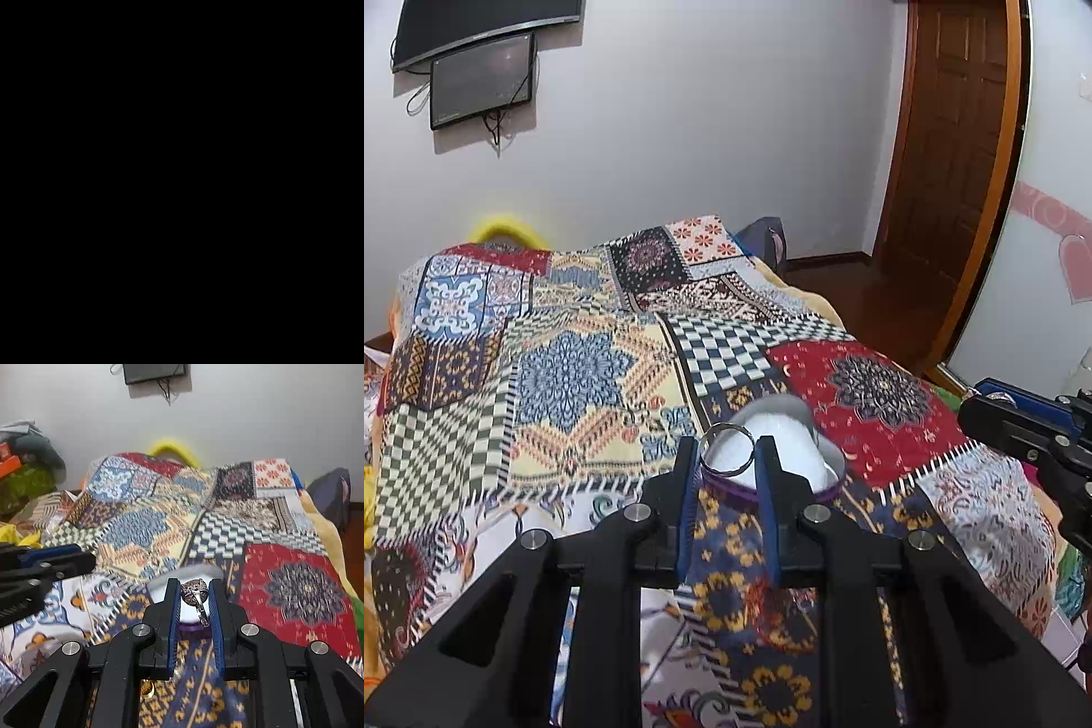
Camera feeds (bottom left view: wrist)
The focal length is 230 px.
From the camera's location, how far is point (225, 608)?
0.095 metres

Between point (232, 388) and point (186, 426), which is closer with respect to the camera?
point (232, 388)

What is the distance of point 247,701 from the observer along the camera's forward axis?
0.163m

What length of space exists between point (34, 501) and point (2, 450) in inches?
21.15

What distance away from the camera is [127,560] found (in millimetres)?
360

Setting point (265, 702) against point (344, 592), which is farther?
point (344, 592)

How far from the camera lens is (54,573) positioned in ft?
0.448

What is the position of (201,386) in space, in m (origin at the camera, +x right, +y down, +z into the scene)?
(0.114, -0.958, 1.129)

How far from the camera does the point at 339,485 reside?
3.572 feet

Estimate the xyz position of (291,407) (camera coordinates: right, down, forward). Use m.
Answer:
(0.671, -0.843, 1.089)

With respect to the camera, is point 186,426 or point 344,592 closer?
point 344,592

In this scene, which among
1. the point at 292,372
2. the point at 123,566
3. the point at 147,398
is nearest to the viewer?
the point at 123,566

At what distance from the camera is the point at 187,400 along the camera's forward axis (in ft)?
3.922

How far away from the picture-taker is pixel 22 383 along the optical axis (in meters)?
1.167

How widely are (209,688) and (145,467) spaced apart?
0.718 metres

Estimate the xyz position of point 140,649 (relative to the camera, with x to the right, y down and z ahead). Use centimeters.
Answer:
(-1.5, 3.7, 7.5)

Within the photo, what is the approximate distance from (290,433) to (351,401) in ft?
1.753

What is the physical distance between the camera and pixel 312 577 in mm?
279

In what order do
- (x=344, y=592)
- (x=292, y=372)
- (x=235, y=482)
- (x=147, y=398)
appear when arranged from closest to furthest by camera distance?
1. (x=344, y=592)
2. (x=235, y=482)
3. (x=292, y=372)
4. (x=147, y=398)

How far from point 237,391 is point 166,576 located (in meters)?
1.307

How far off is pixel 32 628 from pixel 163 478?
1.909 ft

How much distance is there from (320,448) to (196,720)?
1.589 m

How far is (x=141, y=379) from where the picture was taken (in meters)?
1.088
